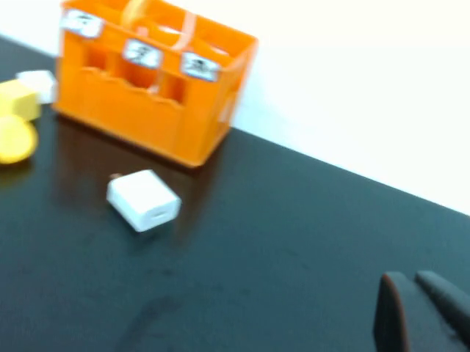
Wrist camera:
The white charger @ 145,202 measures 6.4 cm across.
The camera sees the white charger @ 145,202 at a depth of 42.8 cm.
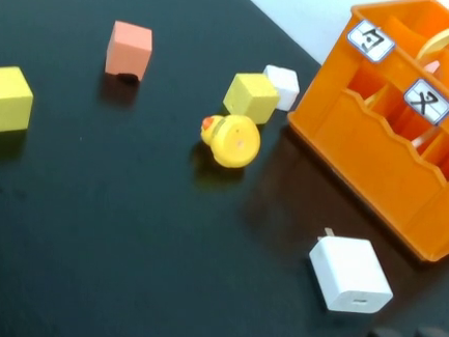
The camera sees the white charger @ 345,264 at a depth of 49.2 cm.
